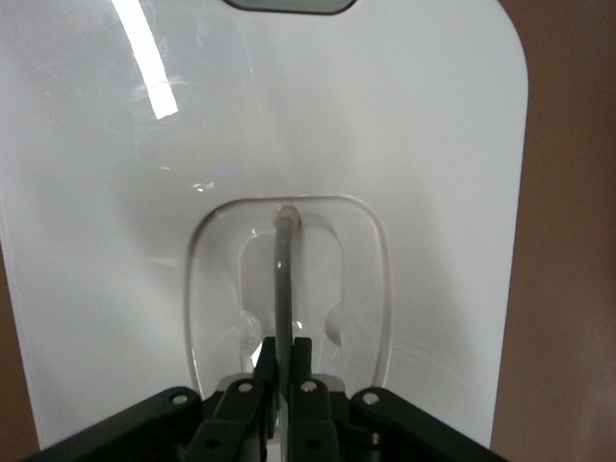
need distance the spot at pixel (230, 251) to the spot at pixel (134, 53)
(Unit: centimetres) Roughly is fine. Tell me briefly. Around 13 cm, point to point.
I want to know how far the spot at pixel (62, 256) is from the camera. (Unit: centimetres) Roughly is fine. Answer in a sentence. It's 22 cm away.
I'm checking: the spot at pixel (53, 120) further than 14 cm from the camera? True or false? true
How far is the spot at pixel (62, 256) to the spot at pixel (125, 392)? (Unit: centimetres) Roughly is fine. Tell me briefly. Looks like 9 cm.
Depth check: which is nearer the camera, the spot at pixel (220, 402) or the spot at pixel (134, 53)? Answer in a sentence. The spot at pixel (220, 402) is closer.
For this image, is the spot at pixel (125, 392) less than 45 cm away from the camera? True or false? true
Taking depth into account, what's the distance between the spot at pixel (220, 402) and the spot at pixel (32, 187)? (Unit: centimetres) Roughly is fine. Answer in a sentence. It's about 18 cm.
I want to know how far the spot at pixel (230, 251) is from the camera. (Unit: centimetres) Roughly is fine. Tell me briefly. 23 cm, roughly.
